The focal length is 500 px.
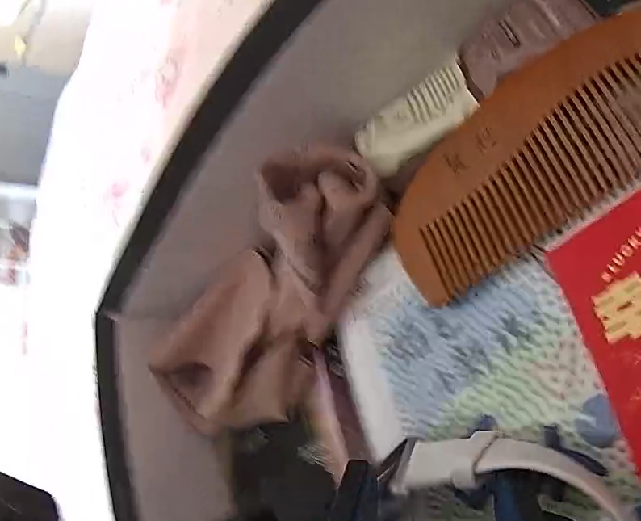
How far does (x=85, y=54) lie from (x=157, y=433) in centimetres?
105.3

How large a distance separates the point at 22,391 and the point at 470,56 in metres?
2.498

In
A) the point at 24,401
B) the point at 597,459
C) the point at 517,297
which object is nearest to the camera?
the point at 597,459

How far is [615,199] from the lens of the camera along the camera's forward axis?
108mm

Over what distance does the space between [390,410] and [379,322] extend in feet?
0.103

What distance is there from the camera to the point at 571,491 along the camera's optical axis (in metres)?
0.106

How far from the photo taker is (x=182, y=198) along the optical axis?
0.676ft

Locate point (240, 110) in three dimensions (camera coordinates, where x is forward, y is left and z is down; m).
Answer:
(0.176, 0.031, -0.055)

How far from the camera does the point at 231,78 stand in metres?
0.165

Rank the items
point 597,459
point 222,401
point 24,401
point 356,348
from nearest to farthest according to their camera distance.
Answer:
1. point 597,459
2. point 356,348
3. point 222,401
4. point 24,401

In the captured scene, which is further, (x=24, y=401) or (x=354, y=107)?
(x=24, y=401)

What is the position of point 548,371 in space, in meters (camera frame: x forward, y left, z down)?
(0.120, -0.060, 0.029)

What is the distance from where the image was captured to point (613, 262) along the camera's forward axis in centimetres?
10.8

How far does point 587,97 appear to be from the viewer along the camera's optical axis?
0.379 ft

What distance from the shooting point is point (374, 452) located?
0.543 ft

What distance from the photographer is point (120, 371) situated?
25.2 cm

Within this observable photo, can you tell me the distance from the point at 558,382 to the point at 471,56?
11.0 cm

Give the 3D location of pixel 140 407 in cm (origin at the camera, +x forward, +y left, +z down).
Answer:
(24.6, 9.9, 7.3)

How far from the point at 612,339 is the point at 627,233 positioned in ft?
0.089

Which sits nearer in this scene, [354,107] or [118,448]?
[354,107]

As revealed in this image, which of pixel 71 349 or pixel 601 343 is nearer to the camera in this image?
pixel 601 343

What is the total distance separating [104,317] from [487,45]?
232 millimetres

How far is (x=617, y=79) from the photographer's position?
0.361ft
